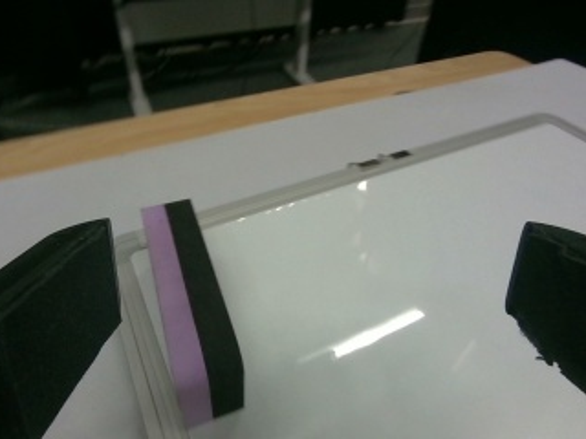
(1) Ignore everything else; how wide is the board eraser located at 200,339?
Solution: ~27 mm
